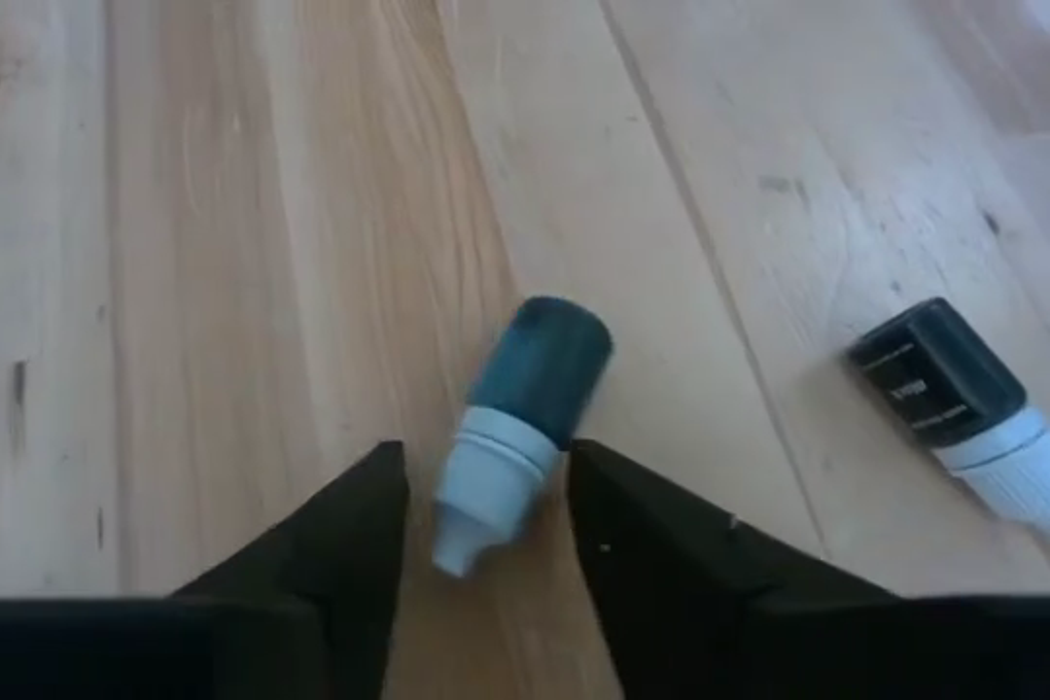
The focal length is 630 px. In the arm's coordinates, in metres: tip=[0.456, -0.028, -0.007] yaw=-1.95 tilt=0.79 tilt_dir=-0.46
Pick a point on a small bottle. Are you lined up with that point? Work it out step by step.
Small bottle: at (514, 432)
Where the gripper would land, going straight down: (493, 465)
Gap right in the picture ~ 0.001 m
Gap up in the picture ~ 0.000 m
Picture right, in the arm's axes = (cos(yaw), sin(yaw)) = (cos(-1.95), sin(-1.95)) = (-0.370, -0.929)
Picture up, in the arm's axes = (-sin(yaw), cos(yaw)) = (0.929, -0.370)
Move = gap right * picture right + gap up * picture up = 0.001 * (-0.370, -0.929) + 0.000 * (0.929, -0.370) = (0.000, -0.001) m
Goal = tip + move = (0.456, -0.028) + (0.000, -0.001) = (0.456, -0.029) m
Distance to move = sqrt(0.000**2 + (-0.001)**2) = 0.001 m
Lined up (within 0.02 m)? 0.001 < 0.02, so yes
